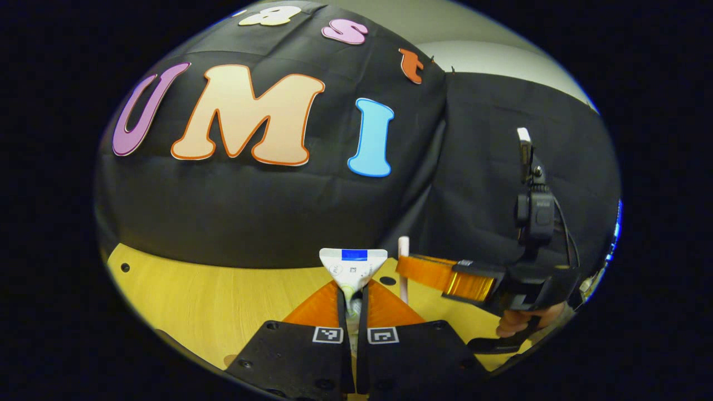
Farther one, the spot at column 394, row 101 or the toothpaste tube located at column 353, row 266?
The spot at column 394, row 101
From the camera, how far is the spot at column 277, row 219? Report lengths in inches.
About 16.7 inches
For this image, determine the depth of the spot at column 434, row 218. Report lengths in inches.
About 28.1 inches
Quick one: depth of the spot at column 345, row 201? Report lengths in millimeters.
About 526 millimeters
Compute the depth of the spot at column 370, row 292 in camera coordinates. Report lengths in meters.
About 0.110 meters
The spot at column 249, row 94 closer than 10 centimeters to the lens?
No
